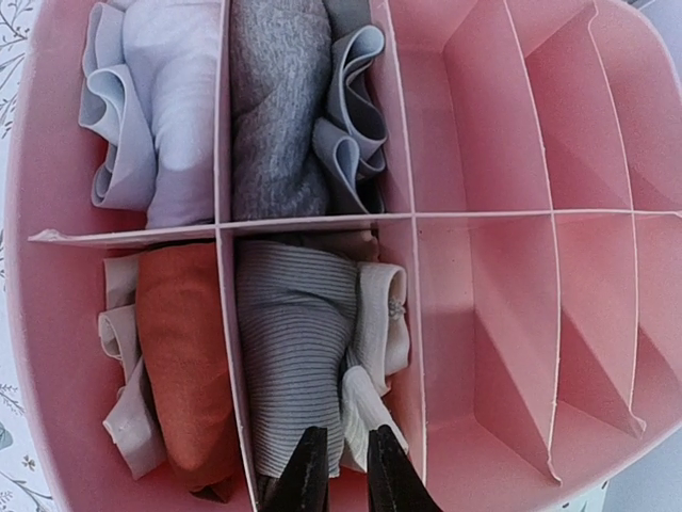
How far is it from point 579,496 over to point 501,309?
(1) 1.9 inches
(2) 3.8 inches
2

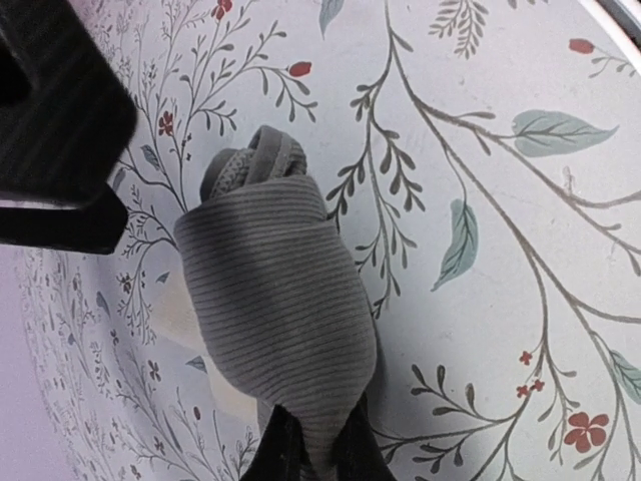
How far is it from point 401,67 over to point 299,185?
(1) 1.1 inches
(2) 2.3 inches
2

